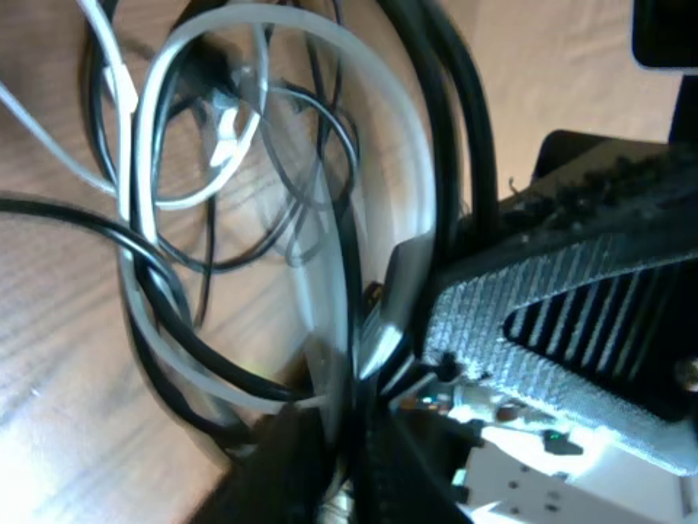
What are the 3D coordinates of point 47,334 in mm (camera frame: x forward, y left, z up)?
(190, 124, -30)

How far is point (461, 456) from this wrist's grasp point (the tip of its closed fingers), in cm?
33.3

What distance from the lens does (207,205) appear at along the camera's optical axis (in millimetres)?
262

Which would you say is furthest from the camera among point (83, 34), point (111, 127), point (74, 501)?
point (74, 501)

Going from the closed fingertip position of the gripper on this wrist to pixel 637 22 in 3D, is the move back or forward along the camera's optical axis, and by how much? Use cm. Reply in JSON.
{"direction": "forward", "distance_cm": 2.2}

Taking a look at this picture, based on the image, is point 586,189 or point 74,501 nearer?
point 586,189

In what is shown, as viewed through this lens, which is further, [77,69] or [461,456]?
[461,456]

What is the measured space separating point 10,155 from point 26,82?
2.5 cm

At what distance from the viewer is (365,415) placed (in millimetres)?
88

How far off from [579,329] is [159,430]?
0.262 meters

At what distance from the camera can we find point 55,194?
0.177 meters

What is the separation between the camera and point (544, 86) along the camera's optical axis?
75.5cm

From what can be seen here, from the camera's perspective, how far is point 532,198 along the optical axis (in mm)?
85

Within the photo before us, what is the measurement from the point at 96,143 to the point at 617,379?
0.191 meters

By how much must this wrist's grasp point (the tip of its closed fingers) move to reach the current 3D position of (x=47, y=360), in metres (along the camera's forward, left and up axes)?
(0.098, 0.123, -0.007)

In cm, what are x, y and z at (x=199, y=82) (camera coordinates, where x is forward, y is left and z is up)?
(22.0, 7.0, 8.5)

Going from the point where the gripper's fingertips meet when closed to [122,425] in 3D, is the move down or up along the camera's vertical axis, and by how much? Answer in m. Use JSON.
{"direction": "down", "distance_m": 0.054}

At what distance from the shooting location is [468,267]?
73 mm

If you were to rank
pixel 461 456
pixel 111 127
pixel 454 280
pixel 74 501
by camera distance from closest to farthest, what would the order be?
pixel 454 280 → pixel 111 127 → pixel 74 501 → pixel 461 456

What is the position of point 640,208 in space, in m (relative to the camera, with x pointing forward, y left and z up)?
(0.078, -0.048, 0.009)

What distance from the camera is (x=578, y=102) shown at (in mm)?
758

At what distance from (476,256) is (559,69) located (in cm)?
79.1

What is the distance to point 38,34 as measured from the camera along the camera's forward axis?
0.510 feet

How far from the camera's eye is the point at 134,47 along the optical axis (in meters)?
0.192

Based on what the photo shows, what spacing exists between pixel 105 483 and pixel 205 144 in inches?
7.38

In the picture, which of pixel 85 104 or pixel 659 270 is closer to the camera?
pixel 659 270

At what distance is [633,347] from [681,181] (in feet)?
0.102
